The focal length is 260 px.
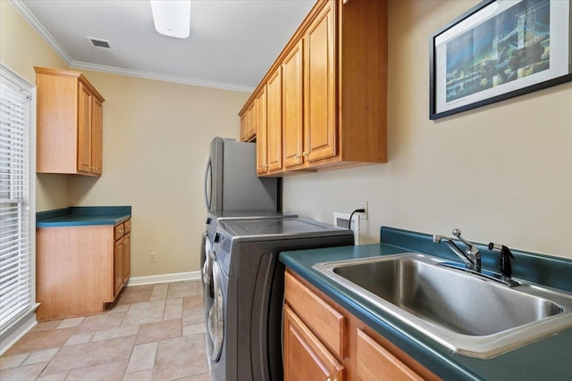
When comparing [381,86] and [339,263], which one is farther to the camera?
[381,86]

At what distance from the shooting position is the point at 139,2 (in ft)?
6.91

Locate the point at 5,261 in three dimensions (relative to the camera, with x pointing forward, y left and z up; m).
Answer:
(2.08, 2.21, -0.56)

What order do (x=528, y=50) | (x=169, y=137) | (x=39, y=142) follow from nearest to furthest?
(x=528, y=50) < (x=39, y=142) < (x=169, y=137)

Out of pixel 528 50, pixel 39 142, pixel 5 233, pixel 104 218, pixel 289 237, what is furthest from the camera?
pixel 104 218

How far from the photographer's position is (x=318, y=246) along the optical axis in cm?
151

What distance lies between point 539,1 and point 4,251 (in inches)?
137

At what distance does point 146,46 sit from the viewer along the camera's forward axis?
276 centimetres

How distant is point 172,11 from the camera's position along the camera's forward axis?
78.7 inches

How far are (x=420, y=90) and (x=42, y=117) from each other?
3.25 meters

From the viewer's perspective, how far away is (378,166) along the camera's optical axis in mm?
1608

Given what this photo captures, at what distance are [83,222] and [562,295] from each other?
333cm

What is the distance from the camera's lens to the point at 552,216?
2.86 ft

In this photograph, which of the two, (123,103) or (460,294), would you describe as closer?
(460,294)

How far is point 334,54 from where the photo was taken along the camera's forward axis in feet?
4.71

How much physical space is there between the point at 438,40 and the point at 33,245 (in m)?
3.46

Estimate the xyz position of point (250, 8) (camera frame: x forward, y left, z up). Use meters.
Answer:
(2.17, 0.29, 1.50)

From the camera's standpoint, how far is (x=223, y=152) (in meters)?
2.91

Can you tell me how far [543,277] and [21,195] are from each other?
3.48m

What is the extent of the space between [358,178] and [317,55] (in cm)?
82

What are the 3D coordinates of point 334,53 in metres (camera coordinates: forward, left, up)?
(1.44, -0.26, 0.74)

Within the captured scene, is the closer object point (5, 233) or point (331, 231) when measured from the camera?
point (331, 231)

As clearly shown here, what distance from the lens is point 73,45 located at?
9.11ft
